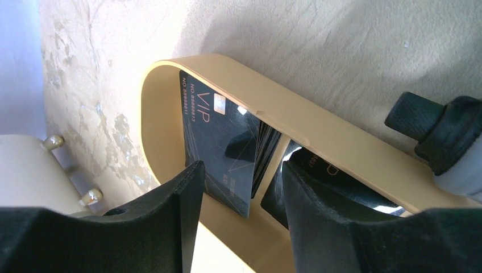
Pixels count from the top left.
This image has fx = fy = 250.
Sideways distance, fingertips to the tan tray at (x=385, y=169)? Right 2.2 inches
